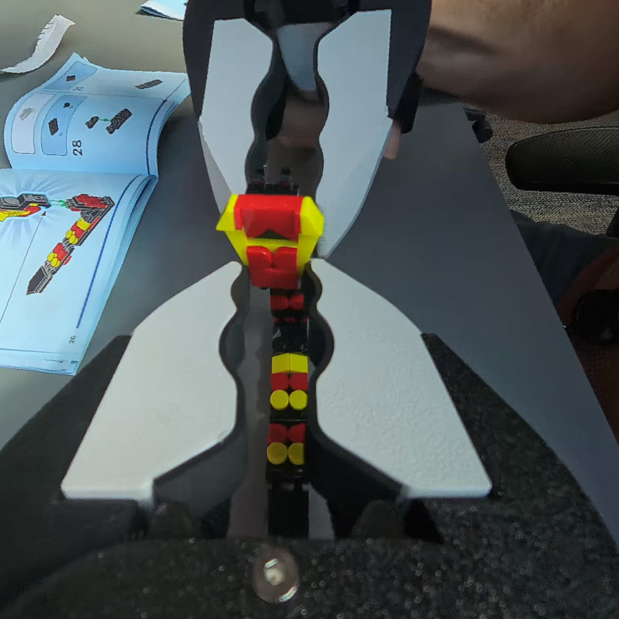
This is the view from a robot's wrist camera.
Which of these is closer to the viewer: the surface at 465,61 or the surface at 404,433?
1) the surface at 404,433
2) the surface at 465,61
Answer: 1
Work out how far the surface at 465,61 is from the surface at 380,213.
1) 0.077 m
2) 0.047 m
3) 0.126 m
Answer: 3
I'd like to know the distance between the surface at 184,331 and the surface at 161,222.
1) 0.088 m
2) 0.166 m
3) 0.311 m
4) 0.585 m
Answer: 2
Is the distance from the camera to the surface at 380,213 greater than the distance to the surface at 184,331?
1) Yes
2) No
Answer: 1
Which one is farther, camera-wise: the surface at 112,5 or the surface at 161,222?
1) the surface at 161,222
2) the surface at 112,5
Answer: 2
Camera-to-surface at 27,47 range?
1) 0.336 m
2) 0.172 m
Answer: 1
